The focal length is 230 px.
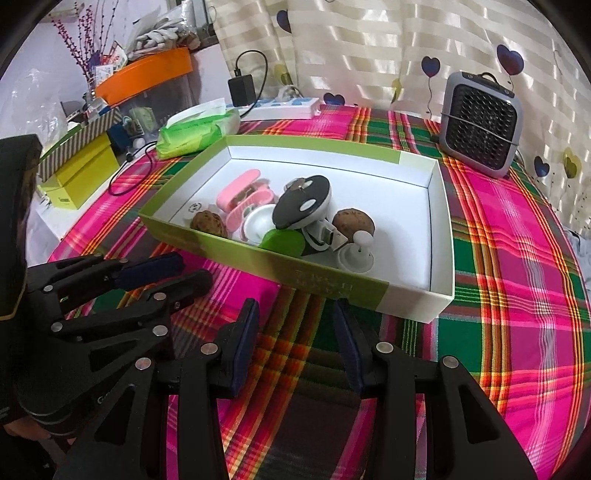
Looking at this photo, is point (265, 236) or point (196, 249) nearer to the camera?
point (265, 236)

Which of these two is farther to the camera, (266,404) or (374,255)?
(374,255)

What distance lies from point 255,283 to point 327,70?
43.7cm

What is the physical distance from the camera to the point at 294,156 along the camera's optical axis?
235mm

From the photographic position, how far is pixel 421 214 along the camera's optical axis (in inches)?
6.93

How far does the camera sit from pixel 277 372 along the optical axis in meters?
0.11

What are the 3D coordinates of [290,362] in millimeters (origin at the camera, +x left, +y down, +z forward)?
(2, 65, 116)

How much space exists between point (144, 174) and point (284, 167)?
24.2 cm

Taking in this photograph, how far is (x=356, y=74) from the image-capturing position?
0.34 m

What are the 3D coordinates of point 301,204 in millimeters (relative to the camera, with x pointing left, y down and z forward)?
(-4, -24, 125)

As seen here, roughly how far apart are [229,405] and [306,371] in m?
0.05

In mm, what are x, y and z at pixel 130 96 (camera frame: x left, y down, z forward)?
(358, -329, 313)

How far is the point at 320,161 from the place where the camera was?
8.96 inches

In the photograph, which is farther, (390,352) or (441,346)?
(441,346)

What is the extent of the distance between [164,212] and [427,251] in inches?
9.26

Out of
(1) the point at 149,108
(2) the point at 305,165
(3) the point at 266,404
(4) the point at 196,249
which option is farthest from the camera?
(1) the point at 149,108

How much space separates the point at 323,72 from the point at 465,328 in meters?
0.48

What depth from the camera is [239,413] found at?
0.10 metres

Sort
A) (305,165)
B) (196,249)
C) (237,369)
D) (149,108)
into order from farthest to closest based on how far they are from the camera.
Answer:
(149,108) → (305,165) → (196,249) → (237,369)

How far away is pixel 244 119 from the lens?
1.275ft

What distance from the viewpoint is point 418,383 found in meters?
0.06

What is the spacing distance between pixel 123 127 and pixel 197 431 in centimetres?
67.7

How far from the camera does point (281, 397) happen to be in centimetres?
10.3
